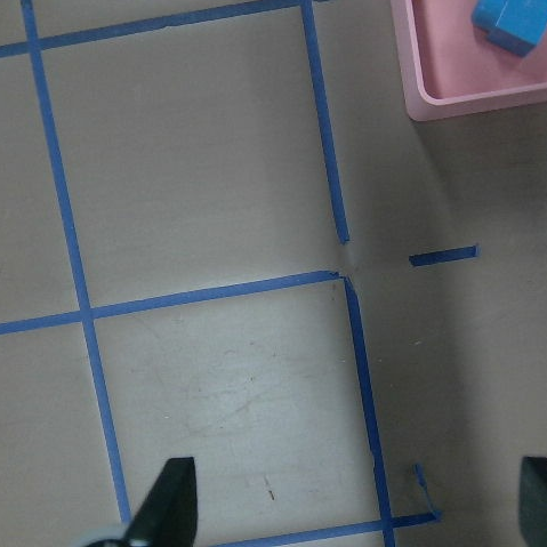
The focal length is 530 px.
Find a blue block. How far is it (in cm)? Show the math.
Position in the image: (516, 24)
Edge pixels: (479, 27), (546, 27)
Apparent size = 546 - 479 = 67 px
True size ≈ 5.3 cm
Distance = focal length × true size / apparent size = 530 × 5.3 / 67 = 41.9 cm
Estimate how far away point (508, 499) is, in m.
0.508
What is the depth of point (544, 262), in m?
0.479
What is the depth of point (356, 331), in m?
0.488
